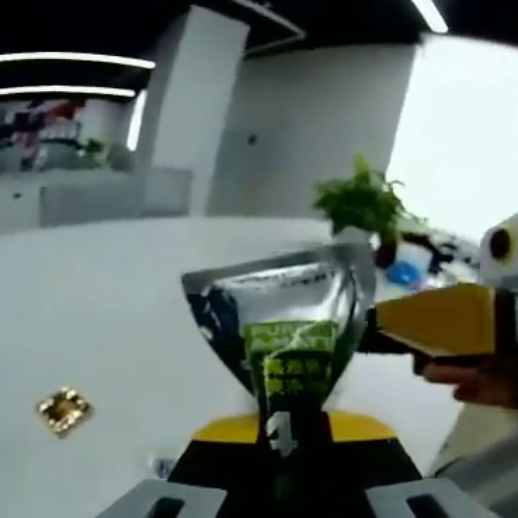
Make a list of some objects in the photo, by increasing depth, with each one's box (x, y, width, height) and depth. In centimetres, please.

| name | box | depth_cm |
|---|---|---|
| gold square object | [36, 387, 57, 51] | 26.8 |
| blue plastic object | [385, 261, 40, 31] | 93.9 |
| green potted plant | [313, 154, 97, 114] | 100.5 |

